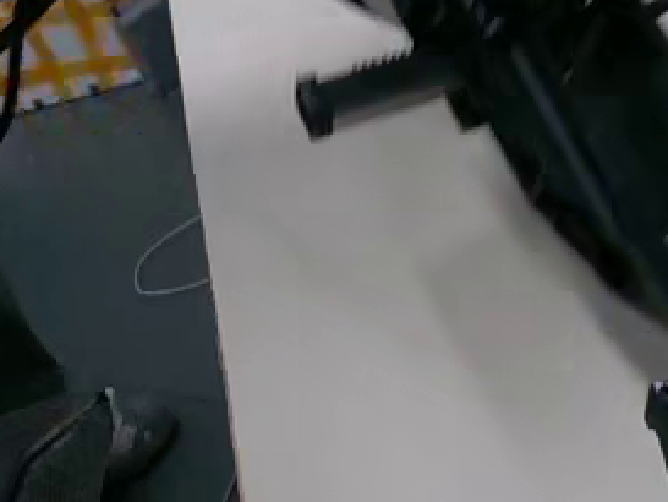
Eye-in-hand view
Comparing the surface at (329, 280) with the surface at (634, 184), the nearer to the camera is the surface at (634, 184).
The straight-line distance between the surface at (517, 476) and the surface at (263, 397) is 3.1 inches.
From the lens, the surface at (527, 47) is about 8.4 inches away.
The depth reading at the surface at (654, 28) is 9.2 inches.
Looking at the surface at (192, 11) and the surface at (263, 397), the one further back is the surface at (192, 11).
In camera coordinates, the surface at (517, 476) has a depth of 8.6 inches.
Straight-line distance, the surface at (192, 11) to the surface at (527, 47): 9.9 inches.
